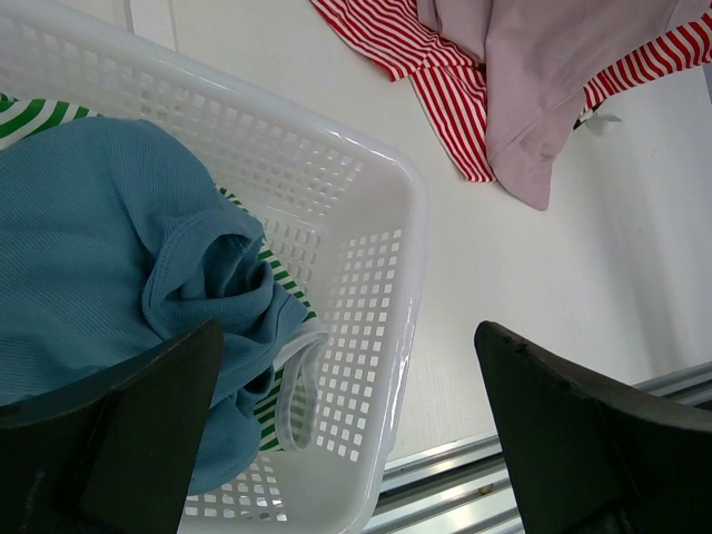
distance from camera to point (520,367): 109 mm.
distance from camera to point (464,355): 432 mm.
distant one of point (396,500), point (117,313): Point (396,500).
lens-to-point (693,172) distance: 638 mm.
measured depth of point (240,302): 270 mm.
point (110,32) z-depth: 246 mm.
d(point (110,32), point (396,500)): 407 mm.
